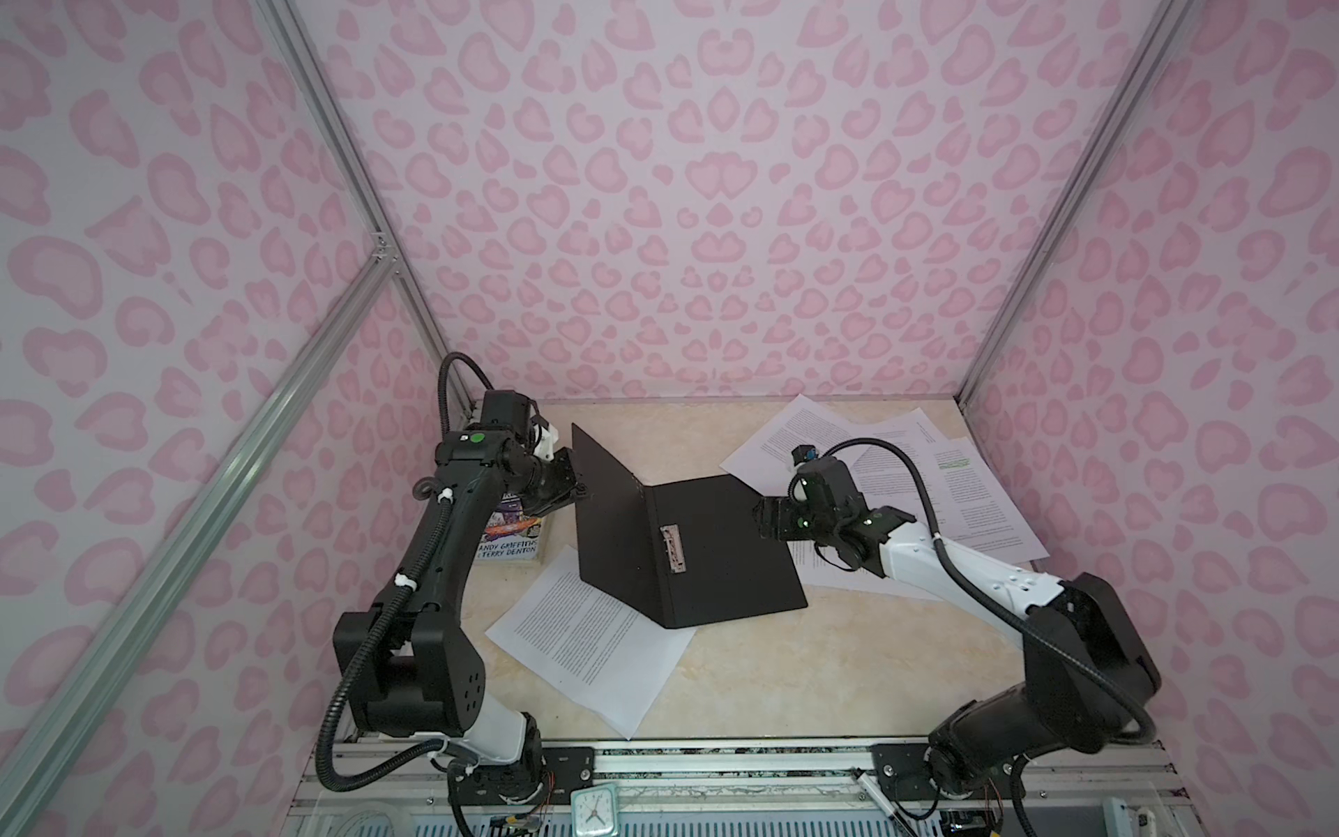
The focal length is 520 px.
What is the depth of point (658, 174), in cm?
88.7
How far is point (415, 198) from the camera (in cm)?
90.4
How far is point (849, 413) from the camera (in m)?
1.22
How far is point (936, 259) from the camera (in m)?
1.00
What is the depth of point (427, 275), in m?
1.01
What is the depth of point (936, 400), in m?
1.25
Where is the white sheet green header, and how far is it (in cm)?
(985, 515), 103.0 cm
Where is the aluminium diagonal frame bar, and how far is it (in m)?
(208, 494), 0.595 m
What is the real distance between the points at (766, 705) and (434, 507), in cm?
58.8
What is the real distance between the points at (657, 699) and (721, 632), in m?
0.15
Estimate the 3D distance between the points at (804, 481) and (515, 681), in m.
0.56
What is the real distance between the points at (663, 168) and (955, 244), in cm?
56.0
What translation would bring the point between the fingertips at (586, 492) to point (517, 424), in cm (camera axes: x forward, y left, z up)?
-15.4, 6.0, 10.3
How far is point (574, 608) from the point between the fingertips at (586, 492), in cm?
22.7
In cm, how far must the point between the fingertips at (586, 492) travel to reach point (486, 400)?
23.7
